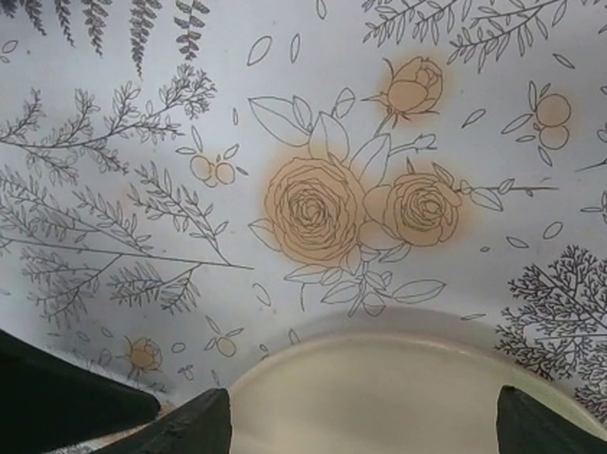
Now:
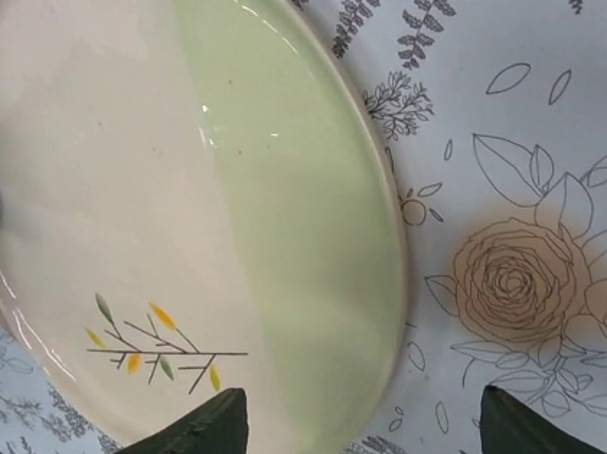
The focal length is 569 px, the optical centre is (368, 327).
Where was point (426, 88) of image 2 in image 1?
[206, 72]
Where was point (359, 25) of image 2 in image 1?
[146, 35]
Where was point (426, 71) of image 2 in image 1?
[202, 59]
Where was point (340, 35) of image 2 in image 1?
[135, 46]
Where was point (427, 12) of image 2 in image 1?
[190, 14]
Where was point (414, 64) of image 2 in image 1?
[192, 55]
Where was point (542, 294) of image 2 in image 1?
[334, 213]
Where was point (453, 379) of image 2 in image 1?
[294, 306]
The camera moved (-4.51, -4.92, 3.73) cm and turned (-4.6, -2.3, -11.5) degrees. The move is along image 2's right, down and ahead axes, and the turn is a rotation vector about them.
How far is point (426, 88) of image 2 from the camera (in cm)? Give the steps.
Match in image 1: (206, 72)
Lens distortion: small
Without the rotation = (206, 72) rotated by (4.6, 2.3, 11.5) degrees = (284, -8)
Disparity in x = 284 − 426 = -142 px
Pixels from centre = 284 − 368 = -84 px
Depth = (focal length × move right − pixels from centre × move ahead) ÷ disparity = (569 × (-4.51) − (-84) × 3.73) ÷ (-142) = (-2566.19 − (-313.32)) ÷ (-142) = -2252.87 ÷ (-142) = 15.9 cm
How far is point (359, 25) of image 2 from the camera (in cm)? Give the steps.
Match in image 1: (146, 35)
Lens distortion: small
Without the rotation = (146, 35) rotated by (4.6, 2.3, 11.5) degrees = (231, -59)
Disparity in x = 231 − 359 = -128 px
Pixels from centre = 231 − 368 = -137 px
Depth = (focal length × move right − pixels from centre × move ahead) ÷ disparity = (569 × (-4.51) − (-137) × 3.73) ÷ (-128) = (-2566.19 − (-511.01)) ÷ (-128) = -2055.18 ÷ (-128) = 16.1 cm
